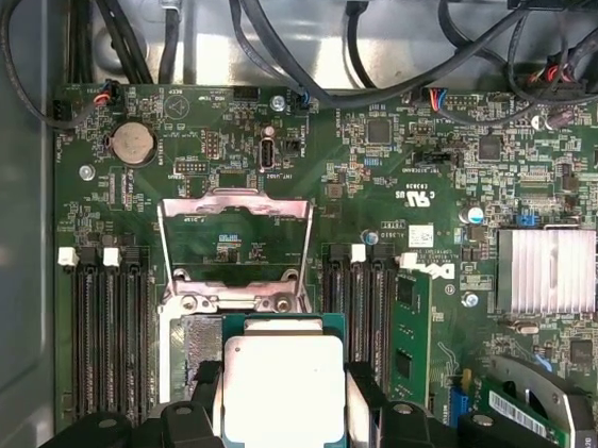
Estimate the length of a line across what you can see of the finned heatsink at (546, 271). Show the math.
Physical size ≈ 4.2 cm
Endpoints: (546, 229), (546, 313)
Size in the image = 313 − 229 = 84 px
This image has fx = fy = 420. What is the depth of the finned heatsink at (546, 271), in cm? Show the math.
Distance = focal length × physical size ÷ size in the image = 420 × 4.2 ÷ 84 = 21.0 cm
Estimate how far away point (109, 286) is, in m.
0.207
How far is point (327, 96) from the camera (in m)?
0.191
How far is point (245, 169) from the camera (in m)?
0.212
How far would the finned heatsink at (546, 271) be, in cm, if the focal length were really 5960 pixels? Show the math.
Distance = focal length × physical size ÷ size in the image = 5960 × 4.2 ÷ 84 = 298.0 cm
